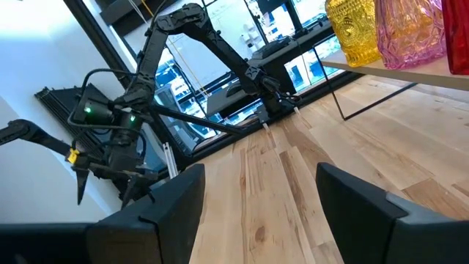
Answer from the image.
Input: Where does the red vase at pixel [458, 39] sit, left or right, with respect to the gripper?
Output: right
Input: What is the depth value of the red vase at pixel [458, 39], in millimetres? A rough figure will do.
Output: 171
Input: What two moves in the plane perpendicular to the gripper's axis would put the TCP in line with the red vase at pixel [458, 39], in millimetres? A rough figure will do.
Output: right by 148, up by 58
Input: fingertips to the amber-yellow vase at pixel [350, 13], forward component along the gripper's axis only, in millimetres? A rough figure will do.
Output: 252
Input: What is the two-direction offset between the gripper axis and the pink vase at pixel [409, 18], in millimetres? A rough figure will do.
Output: right by 150, up by 78
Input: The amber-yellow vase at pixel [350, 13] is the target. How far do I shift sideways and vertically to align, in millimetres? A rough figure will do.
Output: right by 136, up by 93
